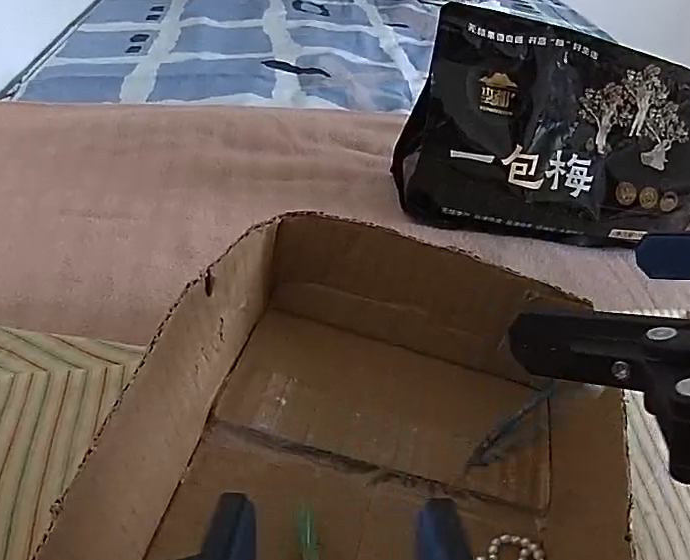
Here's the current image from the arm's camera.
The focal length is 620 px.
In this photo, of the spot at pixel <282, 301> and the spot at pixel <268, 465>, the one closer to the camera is the spot at pixel <268, 465>.
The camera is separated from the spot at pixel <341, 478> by 244 millimetres.
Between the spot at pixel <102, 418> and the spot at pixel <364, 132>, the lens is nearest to the spot at pixel <102, 418>.
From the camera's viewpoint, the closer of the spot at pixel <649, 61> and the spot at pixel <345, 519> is the spot at pixel <345, 519>.
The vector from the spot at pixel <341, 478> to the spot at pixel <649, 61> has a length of 350 millimetres.
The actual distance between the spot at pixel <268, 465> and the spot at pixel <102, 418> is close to 76 millimetres.
